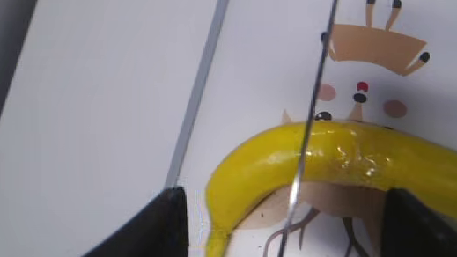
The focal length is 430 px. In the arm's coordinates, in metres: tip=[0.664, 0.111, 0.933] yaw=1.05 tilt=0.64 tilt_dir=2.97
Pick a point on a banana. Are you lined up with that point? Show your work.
Banana: pixel (370, 163)
Spot straight below the gripper: (341, 216)
Gap right in the image ~ 0.021 m
Gap up in the image ~ 0.028 m
Image right, in the arm's axes = (cos(yaw), sin(yaw)) = (cos(1.05), sin(1.05)) = (0.498, 0.867)
Image up, in the arm's axes = (-sin(yaw), cos(yaw)) = (-0.867, 0.498)
Move = gap right * image right + gap up * image up = 0.021 * (0.498, 0.867) + 0.028 * (-0.867, 0.498) = (-0.014, 0.032) m
New position = tip + move = (0.664, 0.111) + (-0.014, 0.032) = (0.650, 0.143) m
Distance to move = sqrt((-0.014)**2 + 0.032**2) = 0.035 m
Lined up (within 0.02 m)? 0.035 >= 0.02, so no
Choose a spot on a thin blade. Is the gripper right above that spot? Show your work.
Thin blade: pixel (321, 66)
Spot straight below the gripper: (341, 216)
Gap right in the image ~ -0.008 m
Gap up in the image ~ 0.095 m
Image right, in the arm's axes = (cos(yaw), sin(yaw)) = (cos(1.05), sin(1.05)) = (0.498, 0.867)
Image up, in the arm's axes = (-sin(yaw), cos(yaw)) = (-0.867, 0.498)
Move = gap right * image right + gap up * image up = -0.008 * (0.498, 0.867) + 0.095 * (-0.867, 0.498) = (-0.086, 0.040) m
New position = tip + move = (0.664, 0.111) + (-0.086, 0.040) = (0.578, 0.151) m
Distance to move = sqrt((-0.086)**2 + 0.040**2) = 0.095 m
Lined up (within 0.02 m)? 0.095 >= 0.02, so no
